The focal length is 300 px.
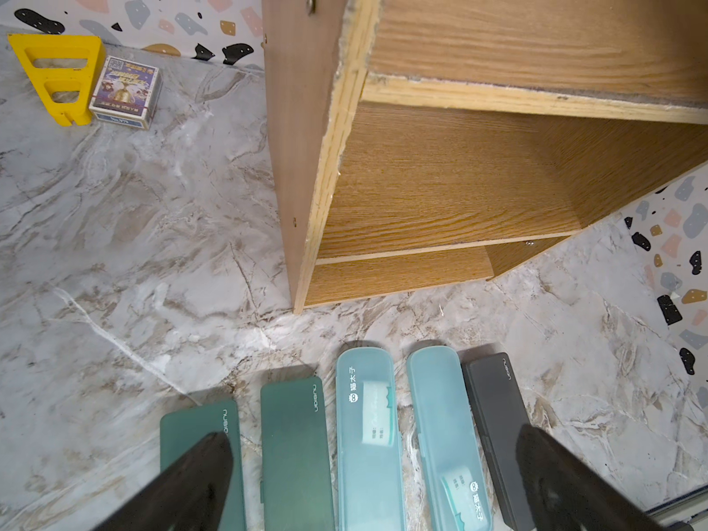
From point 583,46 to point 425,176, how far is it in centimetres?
15.7

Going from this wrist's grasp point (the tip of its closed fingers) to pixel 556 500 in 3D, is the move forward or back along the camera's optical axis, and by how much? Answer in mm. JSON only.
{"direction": "back", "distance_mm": 23}

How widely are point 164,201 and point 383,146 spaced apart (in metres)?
0.297

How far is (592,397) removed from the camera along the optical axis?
1.445 feet

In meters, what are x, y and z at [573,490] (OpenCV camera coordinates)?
(0.050, 0.048, 0.063)

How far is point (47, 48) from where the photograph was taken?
0.424m

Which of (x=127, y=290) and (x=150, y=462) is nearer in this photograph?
(x=150, y=462)

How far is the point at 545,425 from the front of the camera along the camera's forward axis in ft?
1.340

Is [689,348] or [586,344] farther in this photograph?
[689,348]

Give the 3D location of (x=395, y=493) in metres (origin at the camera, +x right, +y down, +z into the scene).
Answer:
(0.048, 0.242, 0.327)

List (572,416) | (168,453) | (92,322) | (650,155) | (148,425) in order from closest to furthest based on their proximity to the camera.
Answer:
1. (650,155)
2. (168,453)
3. (148,425)
4. (92,322)
5. (572,416)

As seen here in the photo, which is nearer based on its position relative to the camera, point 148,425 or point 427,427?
point 148,425

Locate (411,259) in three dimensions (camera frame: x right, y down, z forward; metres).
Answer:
(0.086, -0.007, 0.431)

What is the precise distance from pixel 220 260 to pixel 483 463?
42.2 cm

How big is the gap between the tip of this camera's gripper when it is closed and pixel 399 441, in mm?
296

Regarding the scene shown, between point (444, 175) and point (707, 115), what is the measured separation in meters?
0.176

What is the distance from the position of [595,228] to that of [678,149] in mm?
406

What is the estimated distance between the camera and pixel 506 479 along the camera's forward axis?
1.141 feet

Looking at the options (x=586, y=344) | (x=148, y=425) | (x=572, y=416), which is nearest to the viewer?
(x=148, y=425)

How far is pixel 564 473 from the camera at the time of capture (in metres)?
0.067

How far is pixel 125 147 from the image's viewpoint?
419 millimetres

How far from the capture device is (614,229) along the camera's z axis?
580 mm

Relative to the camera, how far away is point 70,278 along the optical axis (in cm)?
35.2

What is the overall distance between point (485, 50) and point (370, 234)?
152 millimetres

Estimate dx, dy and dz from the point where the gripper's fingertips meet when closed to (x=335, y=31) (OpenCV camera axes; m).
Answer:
(-0.012, -0.122, 0.003)

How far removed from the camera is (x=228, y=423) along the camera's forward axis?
312 millimetres

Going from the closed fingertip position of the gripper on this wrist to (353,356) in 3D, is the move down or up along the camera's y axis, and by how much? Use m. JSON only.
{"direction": "down", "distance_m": 0.054}
